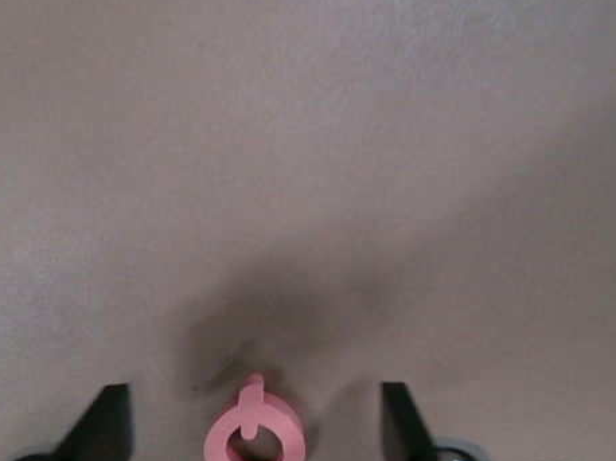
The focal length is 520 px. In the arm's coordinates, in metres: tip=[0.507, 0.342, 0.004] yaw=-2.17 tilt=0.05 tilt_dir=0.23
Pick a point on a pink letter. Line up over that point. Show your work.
Pink letter: pixel (254, 450)
Where the gripper would land: (255, 396)
Offset right in the picture ≈ -0.001 m
Offset up in the picture ≈ -0.023 m
Picture right, in the arm's axes = (cos(yaw), sin(yaw)) = (cos(-2.17), sin(-2.17)) = (-0.564, -0.826)
Picture up, in the arm's axes = (-sin(yaw), cos(yaw)) = (0.826, -0.564)
Move = offset right * picture right + offset up * picture up = -0.001 * (-0.564, -0.826) + (-0.023) * (0.826, -0.564) = (-0.018, 0.014) m
New position = tip + move = (0.507, 0.342) + (-0.018, 0.014) = (0.489, 0.356) m
Distance to move = sqrt((-0.018)^2 + 0.014^2) = 0.023 m
Lined up before the move (within 0.02 m)? 0.023 >= 0.02, so no
